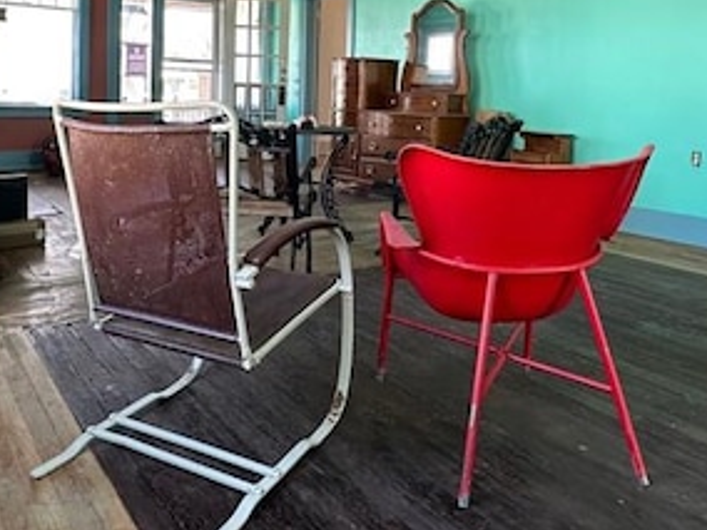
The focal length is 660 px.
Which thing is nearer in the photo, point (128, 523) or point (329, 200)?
point (128, 523)

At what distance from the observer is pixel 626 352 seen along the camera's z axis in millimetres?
2691

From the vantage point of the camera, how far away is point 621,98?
185 inches

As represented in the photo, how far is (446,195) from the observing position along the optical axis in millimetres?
1620

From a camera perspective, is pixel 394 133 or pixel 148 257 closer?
pixel 148 257

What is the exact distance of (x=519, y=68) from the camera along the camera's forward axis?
211 inches

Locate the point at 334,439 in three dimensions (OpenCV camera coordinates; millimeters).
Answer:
(-58, 459, 1979)

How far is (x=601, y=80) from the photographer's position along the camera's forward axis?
189 inches

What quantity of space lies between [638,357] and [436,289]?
1196 millimetres

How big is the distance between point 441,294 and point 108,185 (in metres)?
0.91

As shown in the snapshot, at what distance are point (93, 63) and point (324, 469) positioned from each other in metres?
6.41

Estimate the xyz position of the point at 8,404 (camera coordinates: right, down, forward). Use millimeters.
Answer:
(-1037, 393, 2067)

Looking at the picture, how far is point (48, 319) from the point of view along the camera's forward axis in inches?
109

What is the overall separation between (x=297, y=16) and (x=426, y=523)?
7004mm

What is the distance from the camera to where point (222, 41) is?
291 inches

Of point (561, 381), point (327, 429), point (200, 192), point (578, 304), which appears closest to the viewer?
point (200, 192)

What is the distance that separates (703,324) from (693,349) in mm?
341

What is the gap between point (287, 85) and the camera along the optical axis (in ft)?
25.4

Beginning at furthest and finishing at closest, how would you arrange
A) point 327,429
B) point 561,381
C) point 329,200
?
point 329,200
point 561,381
point 327,429

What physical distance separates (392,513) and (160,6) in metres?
6.95

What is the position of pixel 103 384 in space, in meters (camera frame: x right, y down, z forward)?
(-0.82, 0.36, 2.24)

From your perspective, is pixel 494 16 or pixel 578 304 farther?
pixel 494 16

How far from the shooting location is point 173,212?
1468 millimetres
